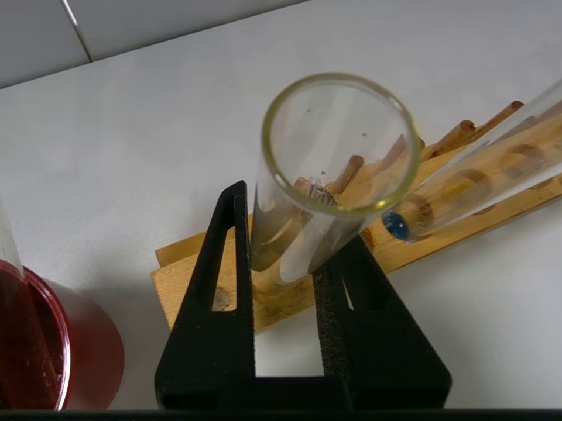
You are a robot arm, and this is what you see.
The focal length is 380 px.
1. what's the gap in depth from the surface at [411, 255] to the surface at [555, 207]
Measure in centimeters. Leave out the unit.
12.1
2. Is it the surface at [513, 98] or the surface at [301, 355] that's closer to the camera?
surface at [301, 355]
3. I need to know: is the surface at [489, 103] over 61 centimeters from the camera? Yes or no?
no
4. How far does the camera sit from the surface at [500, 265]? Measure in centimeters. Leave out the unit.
25.1
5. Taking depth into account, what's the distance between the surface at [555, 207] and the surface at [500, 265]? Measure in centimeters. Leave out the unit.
6.1
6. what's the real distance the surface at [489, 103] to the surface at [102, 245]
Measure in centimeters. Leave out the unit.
28.8
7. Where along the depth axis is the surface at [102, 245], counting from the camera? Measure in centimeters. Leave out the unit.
22.1
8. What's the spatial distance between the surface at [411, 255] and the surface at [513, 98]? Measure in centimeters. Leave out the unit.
21.4
